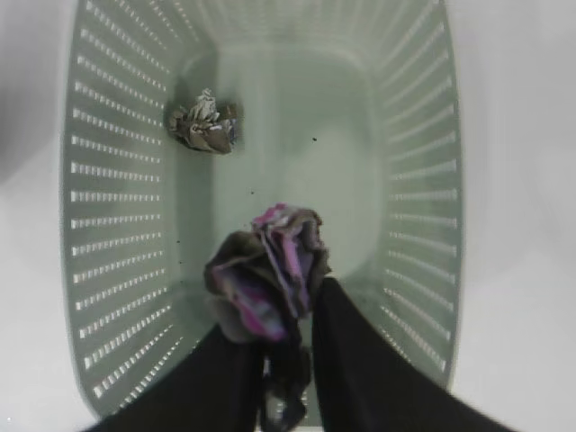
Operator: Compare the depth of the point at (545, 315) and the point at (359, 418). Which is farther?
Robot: The point at (545, 315).
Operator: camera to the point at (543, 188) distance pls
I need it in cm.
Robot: 25.7 cm.
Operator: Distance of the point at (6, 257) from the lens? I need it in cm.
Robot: 27.1 cm.
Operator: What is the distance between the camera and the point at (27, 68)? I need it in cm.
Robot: 27.2 cm.
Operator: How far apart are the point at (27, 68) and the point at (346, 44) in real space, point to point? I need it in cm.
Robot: 19.5 cm.
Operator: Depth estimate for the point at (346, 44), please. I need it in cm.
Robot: 25.9 cm.
